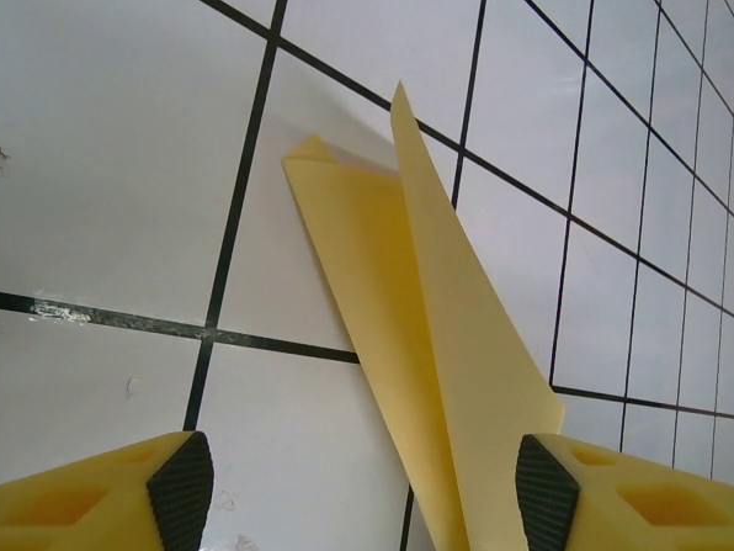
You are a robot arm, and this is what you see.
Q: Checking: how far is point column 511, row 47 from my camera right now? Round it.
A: 0.25m
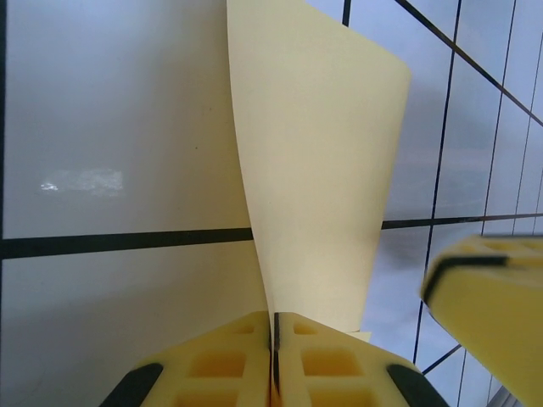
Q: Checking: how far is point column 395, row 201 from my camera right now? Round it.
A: 0.16m
